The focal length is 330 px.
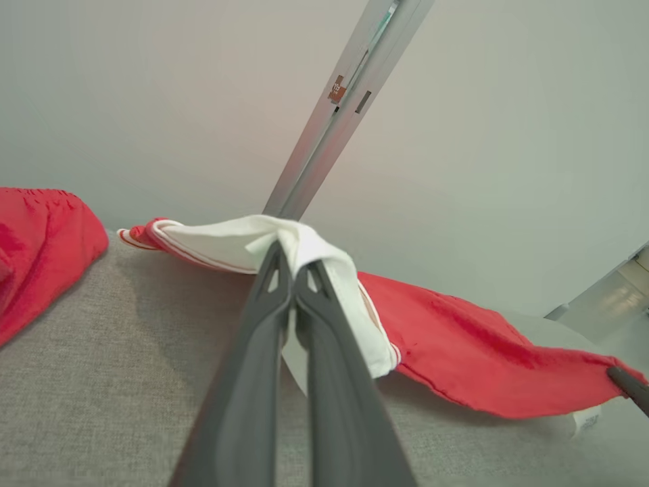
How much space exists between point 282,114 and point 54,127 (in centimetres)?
31.3

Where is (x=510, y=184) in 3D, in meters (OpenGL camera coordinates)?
(0.364, 0.116, -0.692)

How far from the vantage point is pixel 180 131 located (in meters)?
0.445

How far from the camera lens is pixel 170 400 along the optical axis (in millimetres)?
160

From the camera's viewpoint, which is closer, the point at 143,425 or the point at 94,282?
the point at 143,425

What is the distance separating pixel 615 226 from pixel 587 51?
52.8 centimetres

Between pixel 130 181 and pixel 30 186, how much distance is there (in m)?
0.145

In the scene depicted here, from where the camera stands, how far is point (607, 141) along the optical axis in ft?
2.237

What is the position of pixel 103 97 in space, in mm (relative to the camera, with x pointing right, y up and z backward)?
(-286, 192, -387)

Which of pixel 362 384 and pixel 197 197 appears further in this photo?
pixel 197 197

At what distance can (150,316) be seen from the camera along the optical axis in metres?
0.192

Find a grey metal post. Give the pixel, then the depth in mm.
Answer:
(336,114), 499 mm

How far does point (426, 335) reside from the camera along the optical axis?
285mm

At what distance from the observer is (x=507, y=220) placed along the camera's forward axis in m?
0.761

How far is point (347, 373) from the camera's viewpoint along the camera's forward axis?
67mm

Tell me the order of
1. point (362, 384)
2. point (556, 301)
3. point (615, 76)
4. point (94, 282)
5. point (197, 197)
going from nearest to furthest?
point (362, 384) < point (94, 282) < point (197, 197) < point (615, 76) < point (556, 301)

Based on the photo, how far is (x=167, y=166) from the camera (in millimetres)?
470

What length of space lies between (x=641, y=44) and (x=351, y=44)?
49.7 centimetres
